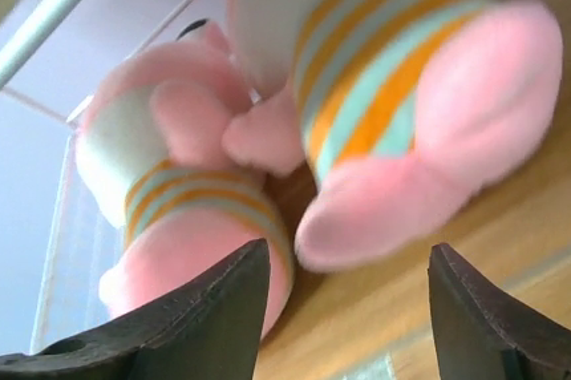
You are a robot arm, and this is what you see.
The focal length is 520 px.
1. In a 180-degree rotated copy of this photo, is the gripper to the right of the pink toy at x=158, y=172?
no
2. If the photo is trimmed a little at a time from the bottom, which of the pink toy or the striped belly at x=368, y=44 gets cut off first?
the pink toy
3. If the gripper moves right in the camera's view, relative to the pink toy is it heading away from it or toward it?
away from it
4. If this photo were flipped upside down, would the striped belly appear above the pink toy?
no
